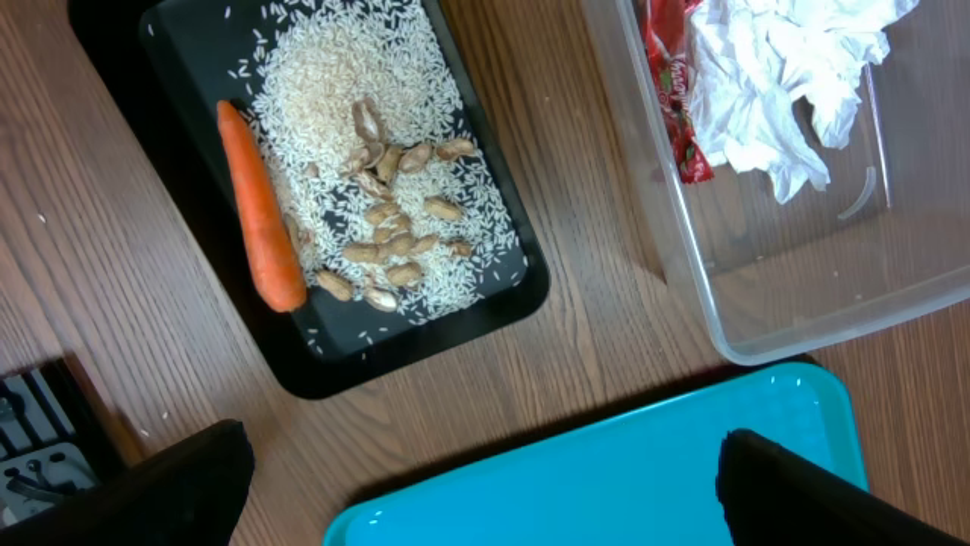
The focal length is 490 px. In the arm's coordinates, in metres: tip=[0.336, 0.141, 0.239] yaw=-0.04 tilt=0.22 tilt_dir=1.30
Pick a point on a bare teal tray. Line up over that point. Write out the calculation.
Bare teal tray: at (608, 484)
Where the gripper would land: (467, 238)
Error right in the picture ≈ 0.111 m
Error up in the picture ≈ -0.195 m
Picture right, in the arm's axes = (cos(yaw), sin(yaw)) = (cos(-0.04), sin(-0.04)) = (0.999, -0.040)
Picture up, in the arm's axes = (-sin(yaw), cos(yaw)) = (0.040, 0.999)
Move = error right × picture right + error up × picture up = 0.111 × (0.999, -0.040) + (-0.195) × (0.040, 0.999) = (0.103, -0.199) m
Target = tip + move = (0.336, 0.141) + (0.103, -0.199) = (0.439, -0.058) m
Length of the move = √(0.103² + (-0.199)²) = 0.224 m
Already lined up (within 0.02 m)? 0.224 ≥ 0.02, so no
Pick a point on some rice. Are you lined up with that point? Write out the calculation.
Rice: at (355, 52)
Where the gripper would land: (467, 238)
Error right in the picture ≈ -0.069 m
Error up in the picture ≈ 0.115 m
Picture right, in the arm's axes = (cos(yaw), sin(yaw)) = (cos(-0.04), sin(-0.04)) = (0.999, -0.040)
Picture up, in the arm's axes = (-sin(yaw), cos(yaw)) = (0.040, 0.999)
Move = error right × picture right + error up × picture up = -0.069 × (0.999, -0.040) + 0.115 × (0.040, 0.999) = (-0.064, 0.118) m
Target = tip + move = (0.336, 0.141) + (-0.064, 0.118) = (0.272, 0.259) m
Length of the move = √((-0.064)² + 0.118²) = 0.134 m
Lined up (within 0.02 m)? 0.134 ≥ 0.02, so no
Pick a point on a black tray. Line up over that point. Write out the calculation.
Black tray: at (190, 29)
Where the gripper would land: (467, 238)
Error right in the picture ≈ -0.166 m
Error up in the picture ≈ 0.126 m
Picture right, in the arm's axes = (cos(yaw), sin(yaw)) = (cos(-0.04), sin(-0.04)) = (0.999, -0.040)
Picture up, in the arm's axes = (-sin(yaw), cos(yaw)) = (0.040, 0.999)
Move = error right × picture right + error up × picture up = -0.166 × (0.999, -0.040) + 0.126 × (0.040, 0.999) = (-0.161, 0.133) m
Target = tip + move = (0.336, 0.141) + (-0.161, 0.133) = (0.175, 0.274) m
Length of the move = √((-0.161)² + 0.133²) = 0.209 m
Already lined up (within 0.02 m)? 0.209 ≥ 0.02, so no
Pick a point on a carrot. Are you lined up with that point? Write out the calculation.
Carrot: at (275, 264)
Where the gripper would land: (467, 238)
Error right in the picture ≈ -0.121 m
Error up in the picture ≈ -0.013 m
Picture right, in the arm's axes = (cos(yaw), sin(yaw)) = (cos(-0.04), sin(-0.04)) = (0.999, -0.040)
Picture up, in the arm's axes = (-sin(yaw), cos(yaw)) = (0.040, 0.999)
Move = error right × picture right + error up × picture up = -0.121 × (0.999, -0.040) + (-0.013) × (0.040, 0.999) = (-0.121, -0.008) m
Target = tip + move = (0.336, 0.141) + (-0.121, -0.008) = (0.215, 0.133) m
Length of the move = √((-0.121)² + (-0.008)²) = 0.121 m
Lined up (within 0.02 m)? 0.121 ≥ 0.02, so no
